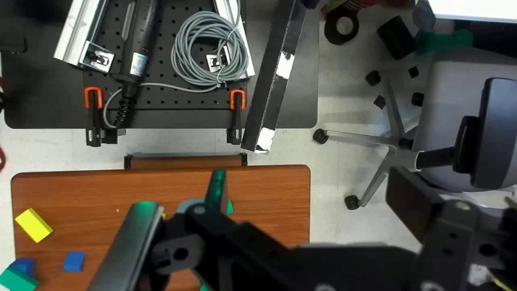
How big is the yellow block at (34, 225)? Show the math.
Actual size ~ 6.1 cm
Edges: (22, 213), (45, 237)
Apparent size = sqrt((45 - 22)**2 + (237 - 213)**2) = 33 px
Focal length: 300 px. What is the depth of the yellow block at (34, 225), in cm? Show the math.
Distance from the camera = focal length * actual size / apparent size = 300 * 6.1 / 33 = 55.5 cm
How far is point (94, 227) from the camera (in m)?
0.59
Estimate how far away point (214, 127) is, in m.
0.60
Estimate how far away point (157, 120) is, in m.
0.58
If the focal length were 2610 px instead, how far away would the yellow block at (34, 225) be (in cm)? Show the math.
Distance from the camera = focal length * actual size / apparent size = 2610 * 6.1 / 33 = 482.5 cm
